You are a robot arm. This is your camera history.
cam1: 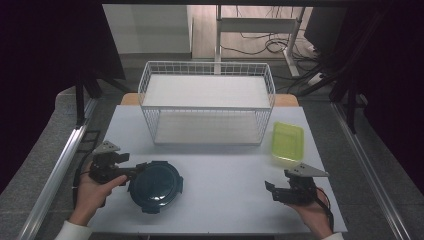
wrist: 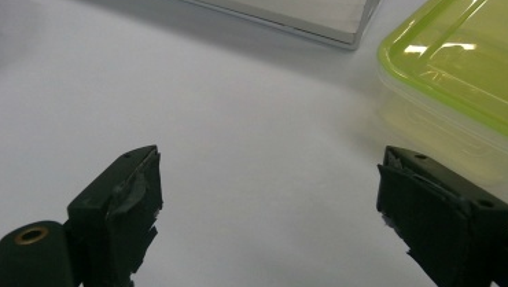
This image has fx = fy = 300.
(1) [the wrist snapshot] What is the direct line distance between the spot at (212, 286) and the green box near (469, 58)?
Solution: 9.6 inches
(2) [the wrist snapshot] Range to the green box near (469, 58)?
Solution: 9.1 inches
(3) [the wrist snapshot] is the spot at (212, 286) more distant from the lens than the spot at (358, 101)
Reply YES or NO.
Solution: NO
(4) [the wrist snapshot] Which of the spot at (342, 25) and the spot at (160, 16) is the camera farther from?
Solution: the spot at (160, 16)
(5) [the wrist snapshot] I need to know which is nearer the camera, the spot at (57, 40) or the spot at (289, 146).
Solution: the spot at (289, 146)
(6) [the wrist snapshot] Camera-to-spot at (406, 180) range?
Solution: 3.3 inches
